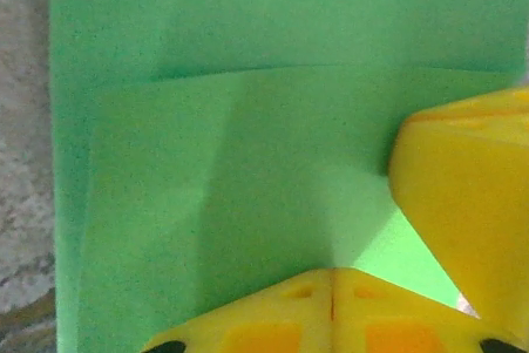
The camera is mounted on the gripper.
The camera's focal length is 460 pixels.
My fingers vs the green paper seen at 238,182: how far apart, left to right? 0.015 metres to the left.
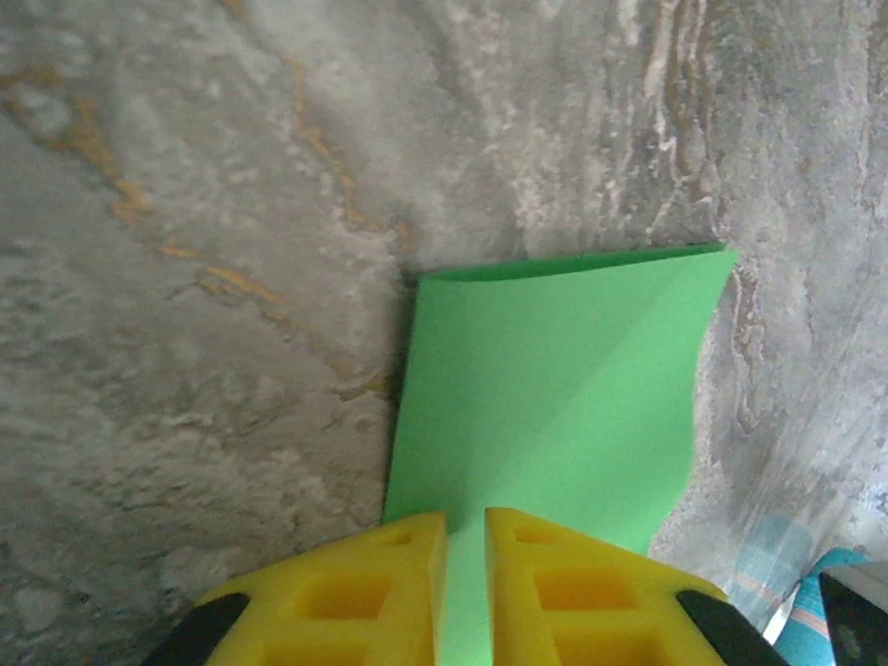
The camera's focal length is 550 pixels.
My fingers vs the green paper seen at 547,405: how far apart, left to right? 0.016 metres to the right.
